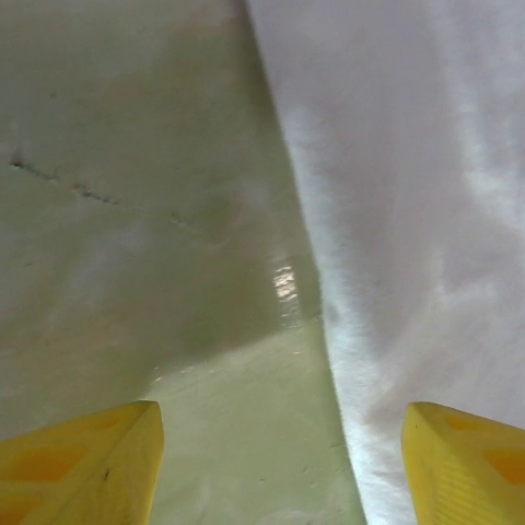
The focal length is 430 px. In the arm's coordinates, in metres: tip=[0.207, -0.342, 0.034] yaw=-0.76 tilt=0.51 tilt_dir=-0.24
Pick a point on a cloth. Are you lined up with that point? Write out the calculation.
Cloth: at (453, 126)
Going straight down, the gripper lands at: (249, 358)
Error right in the image ≈ 0.060 m
Error up in the image ≈ 0.059 m
Image right, in the arm's axes = (cos(yaw), sin(yaw)) = (cos(-0.76), sin(-0.76)) = (0.725, -0.689)
Image up, in the arm's axes = (-sin(yaw), cos(yaw)) = (0.689, 0.725)
Move = error right · image right + error up · image up = 0.060 · (0.725, -0.689) + 0.059 · (0.689, 0.725) = (0.084, 0.001) m
Target = tip + move = (0.207, -0.342) + (0.084, 0.001) = (0.291, -0.341) m
Distance to move = √(0.084² + 0.001²) = 0.084 m
Lined up (within 0.02 m)? 0.084 ≥ 0.02, so no
